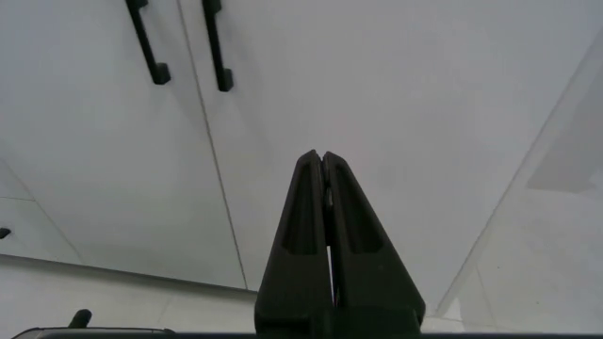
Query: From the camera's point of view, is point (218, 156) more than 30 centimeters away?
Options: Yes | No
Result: Yes
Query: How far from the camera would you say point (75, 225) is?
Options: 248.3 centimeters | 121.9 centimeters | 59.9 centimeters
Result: 59.9 centimeters
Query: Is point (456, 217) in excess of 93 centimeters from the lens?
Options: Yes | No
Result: No
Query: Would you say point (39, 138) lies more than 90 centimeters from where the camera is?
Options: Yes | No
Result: No
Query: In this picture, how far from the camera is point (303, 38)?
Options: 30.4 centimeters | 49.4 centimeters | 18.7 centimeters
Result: 30.4 centimeters
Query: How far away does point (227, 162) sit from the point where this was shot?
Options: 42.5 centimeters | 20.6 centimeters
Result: 42.5 centimeters
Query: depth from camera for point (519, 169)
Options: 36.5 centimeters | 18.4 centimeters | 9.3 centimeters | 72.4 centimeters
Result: 36.5 centimeters
